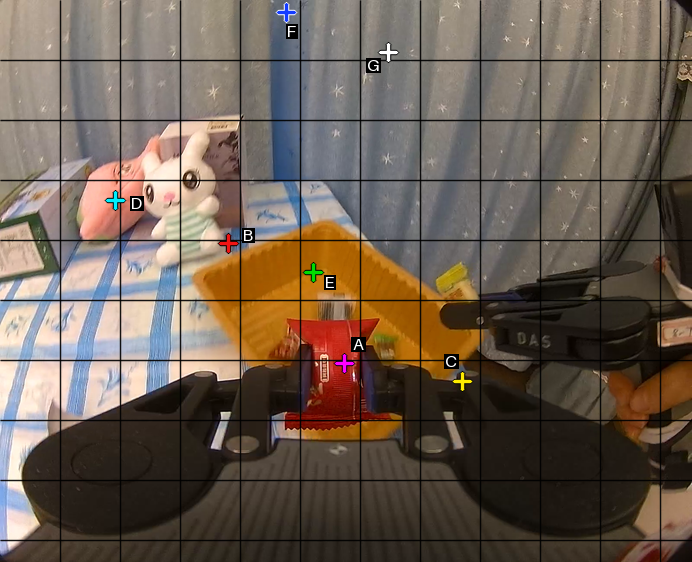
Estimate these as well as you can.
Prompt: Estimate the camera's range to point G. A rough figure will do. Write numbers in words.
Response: fifty-five centimetres

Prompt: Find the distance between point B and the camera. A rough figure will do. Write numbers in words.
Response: fifty-two centimetres

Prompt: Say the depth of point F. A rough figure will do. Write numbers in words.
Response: fifty-two centimetres

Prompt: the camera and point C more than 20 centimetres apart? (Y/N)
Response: N

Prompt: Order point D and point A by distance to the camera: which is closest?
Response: point A

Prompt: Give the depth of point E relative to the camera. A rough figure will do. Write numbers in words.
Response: forty-seven centimetres

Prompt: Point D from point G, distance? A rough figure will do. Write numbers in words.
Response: sixty centimetres

